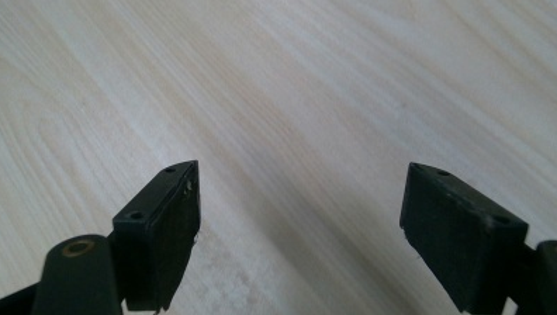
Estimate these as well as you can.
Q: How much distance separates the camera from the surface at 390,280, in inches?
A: 4.9 in
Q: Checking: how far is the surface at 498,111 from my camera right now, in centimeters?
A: 12.6 cm
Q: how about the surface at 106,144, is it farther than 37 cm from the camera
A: nope
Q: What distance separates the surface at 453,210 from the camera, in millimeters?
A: 74 mm
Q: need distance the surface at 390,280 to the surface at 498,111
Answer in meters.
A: 0.082 m
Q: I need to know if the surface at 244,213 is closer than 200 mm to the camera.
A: yep
